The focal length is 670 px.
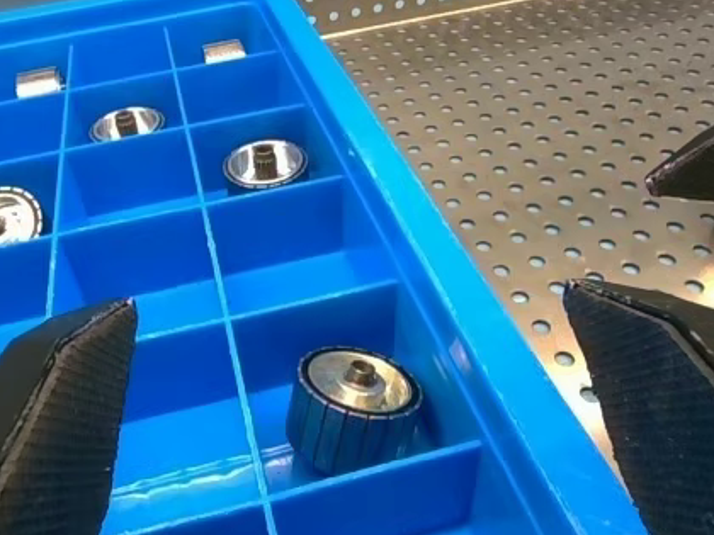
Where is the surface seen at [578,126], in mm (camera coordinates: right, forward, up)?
(125, 391, 80)

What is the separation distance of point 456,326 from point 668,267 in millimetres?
169

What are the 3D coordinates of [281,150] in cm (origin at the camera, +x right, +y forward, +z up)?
(-3.3, 29.5, 5.2)

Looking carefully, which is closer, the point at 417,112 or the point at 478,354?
the point at 478,354

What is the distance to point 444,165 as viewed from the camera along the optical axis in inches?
14.39

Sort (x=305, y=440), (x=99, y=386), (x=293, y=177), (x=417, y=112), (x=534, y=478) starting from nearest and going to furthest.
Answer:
(x=99, y=386) < (x=534, y=478) < (x=305, y=440) < (x=293, y=177) < (x=417, y=112)

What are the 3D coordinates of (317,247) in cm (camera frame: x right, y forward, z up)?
(-1.6, 28.0, 0.9)

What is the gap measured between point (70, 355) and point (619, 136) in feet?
1.188

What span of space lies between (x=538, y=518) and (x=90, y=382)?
10.5 cm

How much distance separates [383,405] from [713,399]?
0.411 ft

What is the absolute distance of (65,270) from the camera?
227 millimetres

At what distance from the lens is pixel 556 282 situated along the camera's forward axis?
301 millimetres

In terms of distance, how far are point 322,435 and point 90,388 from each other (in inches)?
4.62

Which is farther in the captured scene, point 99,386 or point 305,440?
point 305,440

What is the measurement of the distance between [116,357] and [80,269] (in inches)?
6.18

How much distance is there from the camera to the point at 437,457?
0.168 metres

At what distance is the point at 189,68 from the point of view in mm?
322

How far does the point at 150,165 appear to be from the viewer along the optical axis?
0.283m

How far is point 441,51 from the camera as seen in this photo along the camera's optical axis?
0.469 metres

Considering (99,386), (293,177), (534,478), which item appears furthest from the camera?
(293,177)

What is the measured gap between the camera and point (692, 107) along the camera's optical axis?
40.2 centimetres

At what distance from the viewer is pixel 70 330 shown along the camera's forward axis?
8.2 cm
